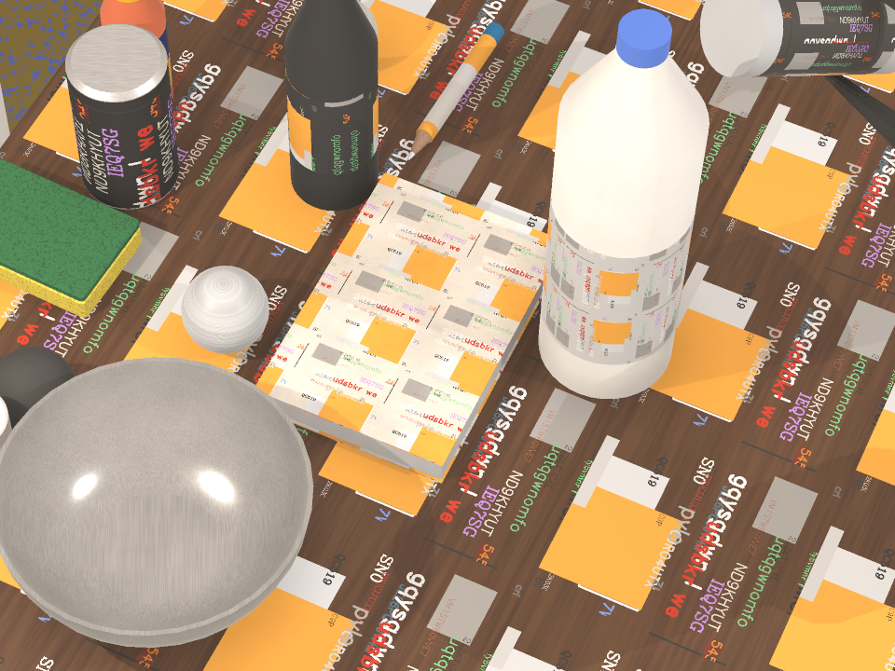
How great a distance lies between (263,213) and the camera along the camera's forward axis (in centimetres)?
173.6

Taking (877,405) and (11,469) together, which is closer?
(11,469)

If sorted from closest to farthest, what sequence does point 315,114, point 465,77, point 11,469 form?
1. point 11,469
2. point 315,114
3. point 465,77

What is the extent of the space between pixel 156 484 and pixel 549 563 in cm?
25.2

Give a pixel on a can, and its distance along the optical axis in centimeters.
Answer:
(123,115), 164.9 centimeters

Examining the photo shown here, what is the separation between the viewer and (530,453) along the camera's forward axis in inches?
64.30

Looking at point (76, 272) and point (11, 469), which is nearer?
point (11, 469)

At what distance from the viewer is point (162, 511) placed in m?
1.599

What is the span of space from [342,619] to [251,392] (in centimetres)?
14.9

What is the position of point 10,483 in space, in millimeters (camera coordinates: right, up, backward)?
(-264, -89, -1551)

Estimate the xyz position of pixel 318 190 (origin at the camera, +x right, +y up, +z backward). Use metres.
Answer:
(-0.087, 0.097, -1.723)

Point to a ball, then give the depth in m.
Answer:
[225,309], 1.628 m

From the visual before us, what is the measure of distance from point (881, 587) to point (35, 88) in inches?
54.19

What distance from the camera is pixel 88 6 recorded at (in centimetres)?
275.8

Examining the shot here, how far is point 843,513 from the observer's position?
5.291 ft

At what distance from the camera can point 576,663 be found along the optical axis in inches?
61.01

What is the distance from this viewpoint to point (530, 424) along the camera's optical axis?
1.645 metres

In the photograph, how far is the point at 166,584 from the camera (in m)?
1.570

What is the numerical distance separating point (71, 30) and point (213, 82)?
97.9cm
